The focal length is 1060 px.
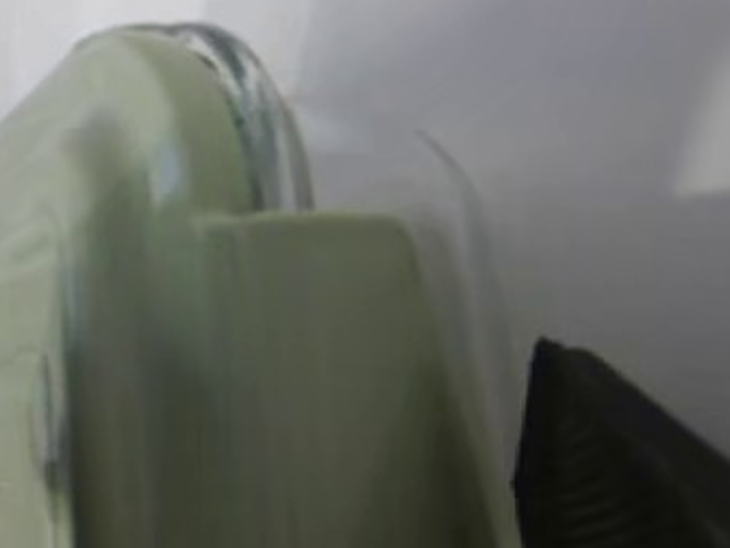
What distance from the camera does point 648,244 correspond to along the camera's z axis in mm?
134

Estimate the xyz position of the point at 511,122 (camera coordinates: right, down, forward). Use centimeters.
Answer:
(2.0, -2.1, 15.0)

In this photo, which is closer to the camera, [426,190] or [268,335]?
[268,335]

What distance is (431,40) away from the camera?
163 mm

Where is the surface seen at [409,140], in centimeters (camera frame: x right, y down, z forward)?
(0.7, -2.1, 16.7)

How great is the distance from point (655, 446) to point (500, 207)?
2.35 inches

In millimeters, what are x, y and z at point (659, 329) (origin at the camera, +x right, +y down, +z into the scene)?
(35, 6, 133)

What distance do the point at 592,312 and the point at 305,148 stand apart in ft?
0.224

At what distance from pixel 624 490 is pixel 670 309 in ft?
0.130

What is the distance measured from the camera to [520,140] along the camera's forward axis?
14.9cm

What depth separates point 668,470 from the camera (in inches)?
3.72

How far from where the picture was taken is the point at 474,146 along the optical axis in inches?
6.13

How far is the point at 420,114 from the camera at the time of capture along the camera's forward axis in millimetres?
165

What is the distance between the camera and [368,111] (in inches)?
6.88

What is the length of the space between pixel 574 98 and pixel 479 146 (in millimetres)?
18

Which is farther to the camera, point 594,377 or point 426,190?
point 426,190

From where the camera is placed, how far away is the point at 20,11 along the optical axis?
1.002ft

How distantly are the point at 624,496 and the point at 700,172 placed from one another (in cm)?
4.6

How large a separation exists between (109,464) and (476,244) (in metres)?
0.066

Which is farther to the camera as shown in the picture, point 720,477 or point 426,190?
point 426,190

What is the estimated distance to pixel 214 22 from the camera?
0.705 feet
